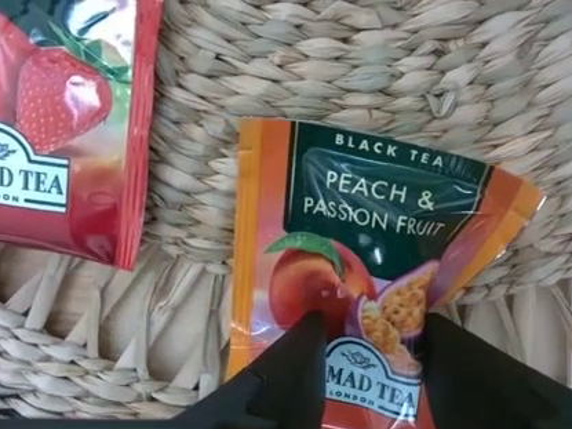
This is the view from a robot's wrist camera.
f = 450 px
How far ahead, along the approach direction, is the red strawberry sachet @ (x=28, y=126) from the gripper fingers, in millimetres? 5
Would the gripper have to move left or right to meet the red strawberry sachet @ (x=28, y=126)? left
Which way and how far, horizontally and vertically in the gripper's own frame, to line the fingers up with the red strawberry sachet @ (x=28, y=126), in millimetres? left: 77; up: 47
